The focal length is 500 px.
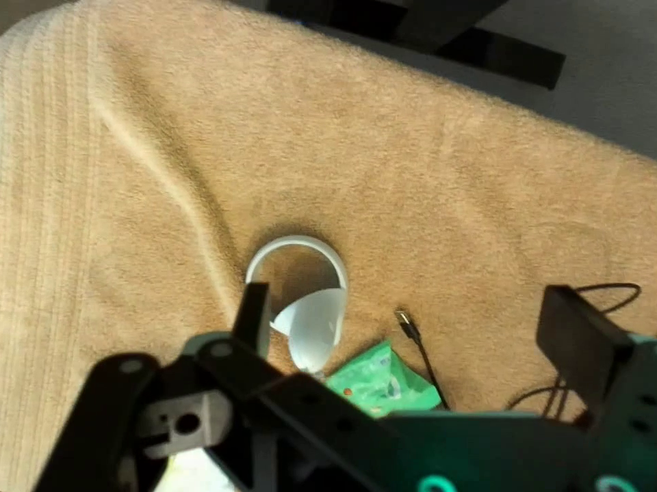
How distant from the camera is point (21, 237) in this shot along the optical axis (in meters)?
0.463

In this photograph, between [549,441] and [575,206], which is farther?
[575,206]

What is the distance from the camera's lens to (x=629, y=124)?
3.603 feet

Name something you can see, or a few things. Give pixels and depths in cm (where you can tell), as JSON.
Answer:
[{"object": "white controller", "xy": [314, 331], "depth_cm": 38.3}, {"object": "green packet", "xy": [375, 383], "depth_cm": 47.3}, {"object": "cable plug", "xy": [410, 329]}]

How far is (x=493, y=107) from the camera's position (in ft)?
1.440

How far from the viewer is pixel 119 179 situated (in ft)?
1.479

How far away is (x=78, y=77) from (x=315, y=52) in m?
0.207

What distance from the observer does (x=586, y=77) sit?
3.516ft

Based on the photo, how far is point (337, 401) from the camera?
0.090 metres

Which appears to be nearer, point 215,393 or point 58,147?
point 215,393

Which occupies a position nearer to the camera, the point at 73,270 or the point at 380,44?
the point at 73,270

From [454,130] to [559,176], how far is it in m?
0.102

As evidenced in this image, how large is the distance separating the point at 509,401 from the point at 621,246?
0.594ft

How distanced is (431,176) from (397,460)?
1.303ft

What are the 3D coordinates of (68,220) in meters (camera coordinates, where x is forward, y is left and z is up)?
(0.459, 0.243, 0.024)

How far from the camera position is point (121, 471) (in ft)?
0.260

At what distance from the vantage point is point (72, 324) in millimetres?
484

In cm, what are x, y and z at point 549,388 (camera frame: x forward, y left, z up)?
(50.0, -21.5, -13.9)
